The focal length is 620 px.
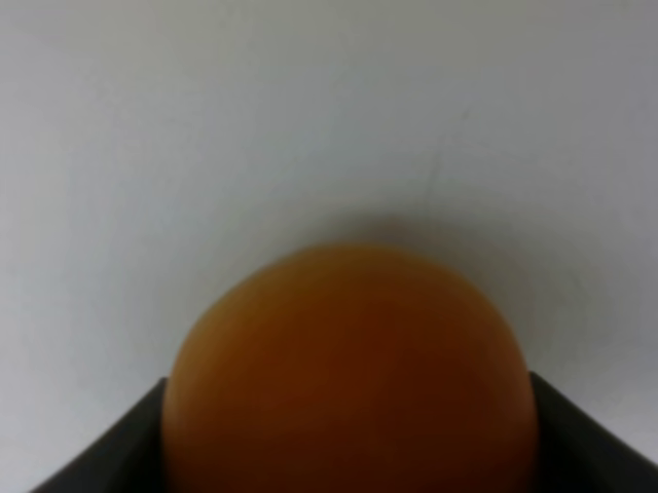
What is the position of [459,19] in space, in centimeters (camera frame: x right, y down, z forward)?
(2.5, -4.6, 12.7)

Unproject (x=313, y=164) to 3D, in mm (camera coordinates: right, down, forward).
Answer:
(-4, -18, 132)

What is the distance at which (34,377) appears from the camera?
5.51 inches

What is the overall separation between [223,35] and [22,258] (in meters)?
0.064

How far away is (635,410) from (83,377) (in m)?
0.125

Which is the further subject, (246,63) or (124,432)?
(246,63)

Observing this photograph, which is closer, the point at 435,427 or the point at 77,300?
the point at 435,427

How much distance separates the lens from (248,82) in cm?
12.8

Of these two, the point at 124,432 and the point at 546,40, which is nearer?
the point at 124,432

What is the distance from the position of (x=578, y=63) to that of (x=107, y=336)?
11.5 centimetres

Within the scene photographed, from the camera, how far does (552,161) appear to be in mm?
133

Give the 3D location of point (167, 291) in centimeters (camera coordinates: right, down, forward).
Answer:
(-3.6, 0.9, 13.7)

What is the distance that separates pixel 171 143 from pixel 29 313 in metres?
0.049

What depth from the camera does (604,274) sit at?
0.454ft

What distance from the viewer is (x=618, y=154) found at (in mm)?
133

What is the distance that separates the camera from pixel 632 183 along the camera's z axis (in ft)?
0.441

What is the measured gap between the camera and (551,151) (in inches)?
5.22

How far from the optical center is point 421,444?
0.292ft

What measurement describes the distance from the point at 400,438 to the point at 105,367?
7.9 cm

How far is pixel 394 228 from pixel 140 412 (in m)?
0.064

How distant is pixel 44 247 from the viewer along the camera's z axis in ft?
0.440
